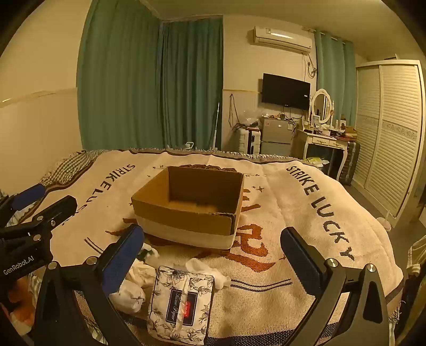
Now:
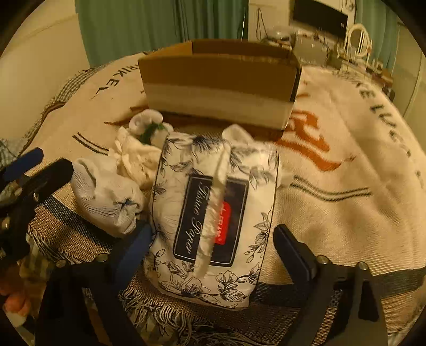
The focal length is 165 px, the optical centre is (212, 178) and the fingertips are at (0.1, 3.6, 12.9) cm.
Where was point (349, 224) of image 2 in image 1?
[268, 305]
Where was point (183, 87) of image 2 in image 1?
[163, 224]
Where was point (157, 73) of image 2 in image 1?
[144, 211]
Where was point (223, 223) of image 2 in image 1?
[187, 309]
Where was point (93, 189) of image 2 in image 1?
[118, 290]
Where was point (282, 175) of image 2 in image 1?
[224, 281]
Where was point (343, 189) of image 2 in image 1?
[271, 282]
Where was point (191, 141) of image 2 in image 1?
[171, 273]
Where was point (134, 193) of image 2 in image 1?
[141, 293]
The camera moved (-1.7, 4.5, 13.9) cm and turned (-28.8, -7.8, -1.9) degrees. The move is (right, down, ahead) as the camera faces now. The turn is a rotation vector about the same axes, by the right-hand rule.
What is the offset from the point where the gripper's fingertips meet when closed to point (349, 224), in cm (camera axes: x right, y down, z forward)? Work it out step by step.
Same point in image 1: (268, 305)
Lens distortion: too large to triangulate
Depth by eye: about 11.7 cm
Right of the camera: about 13.9 cm
Down from the camera: about 4.6 cm
From the fingertips = (right, down, depth) - fingertips = (13.9, 4.6, 11.7) - (0.1, 3.6, 12.9) = (13.8, 1.0, -1.2) cm
Is that point where the fingertips would close? no
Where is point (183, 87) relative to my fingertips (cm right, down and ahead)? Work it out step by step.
Same point in image 1: (163, 224)
Lens distortion: too large to triangulate
Depth by eye: about 18.8 cm
Right of the camera: about -3.7 cm
Down from the camera: about -11.8 cm
From the fingertips = (right, down, depth) - fingertips = (-3.7, -11.8, 18.8) - (0.1, 3.6, 12.9) = (-3.8, -15.4, 5.9) cm
Is that point where the fingertips would close? no
